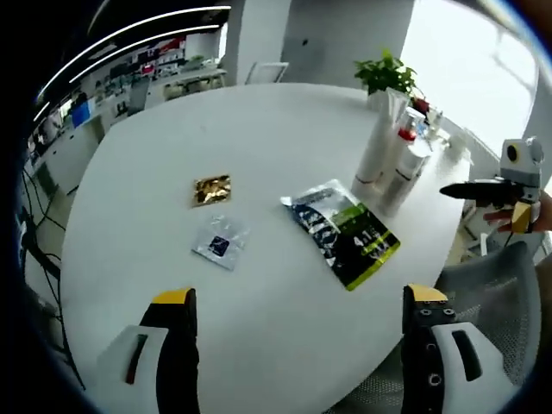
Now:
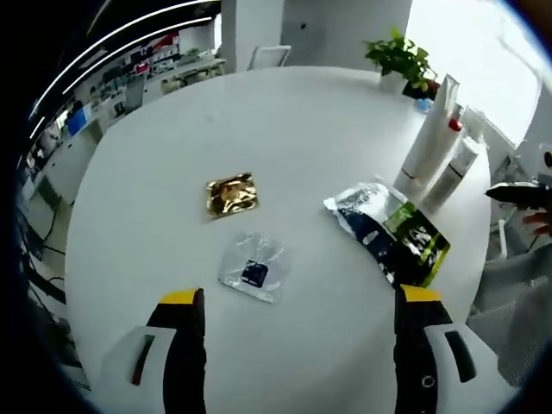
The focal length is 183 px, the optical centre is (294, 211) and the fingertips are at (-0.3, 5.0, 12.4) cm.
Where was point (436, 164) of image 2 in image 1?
[389, 170]
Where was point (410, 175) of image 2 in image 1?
[361, 180]
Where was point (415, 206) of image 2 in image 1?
[366, 207]
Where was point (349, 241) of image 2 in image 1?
[300, 232]
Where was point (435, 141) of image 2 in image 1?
[383, 148]
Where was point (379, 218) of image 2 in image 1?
[327, 214]
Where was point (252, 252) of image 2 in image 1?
[220, 231]
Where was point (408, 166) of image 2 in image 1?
[359, 171]
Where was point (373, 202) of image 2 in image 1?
[326, 202]
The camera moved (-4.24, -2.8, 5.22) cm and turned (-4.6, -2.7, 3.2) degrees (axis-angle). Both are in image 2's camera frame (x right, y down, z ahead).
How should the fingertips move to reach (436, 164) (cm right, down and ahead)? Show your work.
Match in image 1: (389, 170)
Lens distortion: too large to triangulate
Depth ≈ 20.9 cm
Right of the camera ≈ 21.7 cm
Down from the camera ≈ -7.2 cm
From the fingertips = (right, down, depth) - fingertips = (21.7, -7.2, 20.9) - (-0.3, 5.0, 12.4) = (22.0, -12.2, 8.5) cm
Is that point where the fingertips would close? no
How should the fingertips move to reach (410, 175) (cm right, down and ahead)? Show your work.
Match in image 1: (361, 180)
Lens distortion: too large to triangulate
Depth ≈ 21.5 cm
Right of the camera ≈ 16.2 cm
Down from the camera ≈ -5.0 cm
From the fingertips = (right, down, depth) - fingertips = (16.2, -5.0, 21.5) - (-0.3, 5.0, 12.4) = (16.5, -10.0, 9.1) cm
Is that point where the fingertips would close? no
